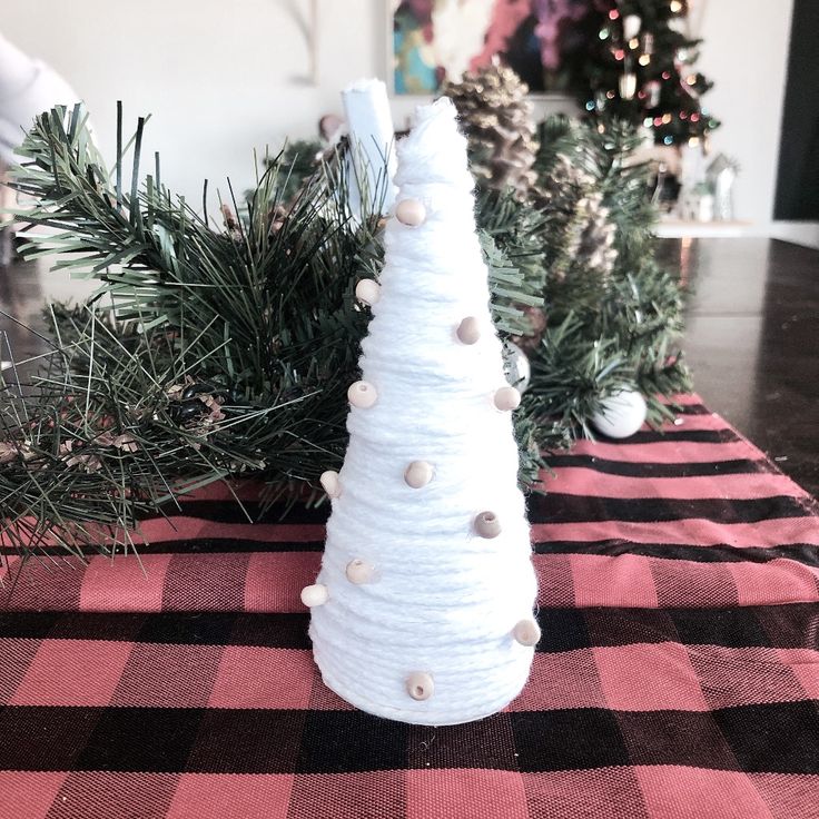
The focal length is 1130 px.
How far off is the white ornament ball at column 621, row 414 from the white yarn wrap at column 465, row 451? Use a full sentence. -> A string stretched from the white yarn wrap at column 465, row 451 to the white ornament ball at column 621, row 414 would measure 20.7 cm.
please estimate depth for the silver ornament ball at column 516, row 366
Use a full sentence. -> Measured from the camera, the silver ornament ball at column 516, row 366 is 52.6 cm away.
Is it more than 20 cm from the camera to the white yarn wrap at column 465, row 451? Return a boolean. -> true
